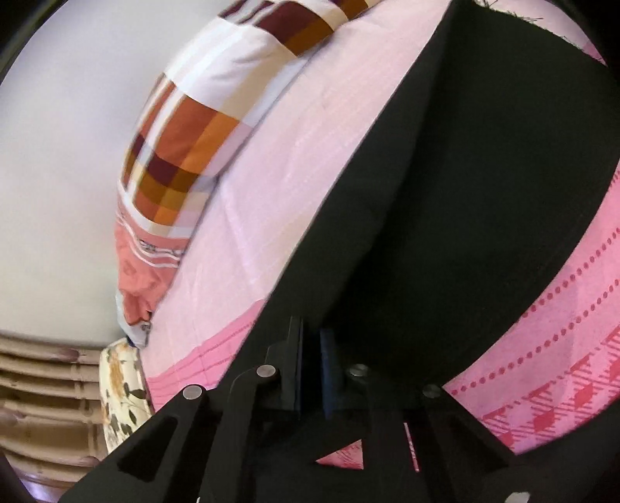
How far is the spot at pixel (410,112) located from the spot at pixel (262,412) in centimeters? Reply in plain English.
It's about 17.2 cm.
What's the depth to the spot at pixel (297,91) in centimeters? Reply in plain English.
It's roughly 19.9 cm from the lens.
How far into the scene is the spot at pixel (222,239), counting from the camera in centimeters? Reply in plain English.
Approximately 25.7 cm.
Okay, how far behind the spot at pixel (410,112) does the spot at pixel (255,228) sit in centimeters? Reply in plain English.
Around 9.5 cm deeper.
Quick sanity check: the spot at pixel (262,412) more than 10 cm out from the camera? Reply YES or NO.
NO
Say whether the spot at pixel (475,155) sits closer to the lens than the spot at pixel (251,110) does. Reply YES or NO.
YES
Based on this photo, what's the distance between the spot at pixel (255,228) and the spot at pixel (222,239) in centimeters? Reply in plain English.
Estimated: 6.5 cm.
